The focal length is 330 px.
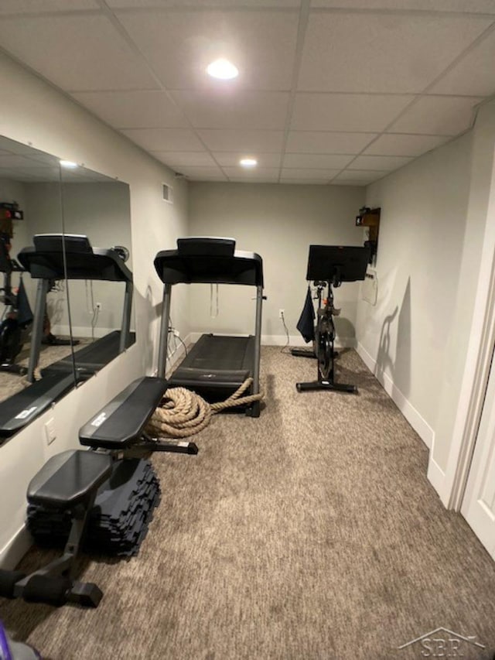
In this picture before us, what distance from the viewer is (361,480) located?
2.22 meters

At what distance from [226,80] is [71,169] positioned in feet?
3.57

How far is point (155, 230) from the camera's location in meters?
3.46

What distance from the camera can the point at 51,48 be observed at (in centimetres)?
138

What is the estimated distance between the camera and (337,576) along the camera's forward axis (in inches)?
62.2

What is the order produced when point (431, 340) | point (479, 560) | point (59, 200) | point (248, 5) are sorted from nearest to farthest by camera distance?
1. point (248, 5)
2. point (479, 560)
3. point (59, 200)
4. point (431, 340)

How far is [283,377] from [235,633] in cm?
269

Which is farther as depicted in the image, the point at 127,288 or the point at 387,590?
the point at 127,288

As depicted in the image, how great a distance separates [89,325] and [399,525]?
2337 mm

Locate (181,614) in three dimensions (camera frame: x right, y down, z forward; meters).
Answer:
(-0.28, 1.20, 1.41)

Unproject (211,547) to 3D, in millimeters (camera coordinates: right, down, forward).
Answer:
(-186, 1121, 1724)

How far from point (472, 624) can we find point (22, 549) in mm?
2074

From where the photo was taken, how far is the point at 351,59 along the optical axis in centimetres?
139

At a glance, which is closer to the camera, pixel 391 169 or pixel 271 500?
pixel 271 500

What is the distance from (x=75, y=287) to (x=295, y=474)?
1937 mm

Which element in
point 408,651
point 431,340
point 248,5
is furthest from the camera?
point 431,340

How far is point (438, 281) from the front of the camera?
99.7 inches

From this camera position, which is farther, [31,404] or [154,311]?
[154,311]

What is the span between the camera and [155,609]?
143 cm

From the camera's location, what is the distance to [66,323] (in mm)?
2096

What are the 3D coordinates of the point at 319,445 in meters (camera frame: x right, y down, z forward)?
(0.56, 0.90, 2.62)

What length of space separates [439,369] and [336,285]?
4.53ft

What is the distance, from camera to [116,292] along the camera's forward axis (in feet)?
8.79
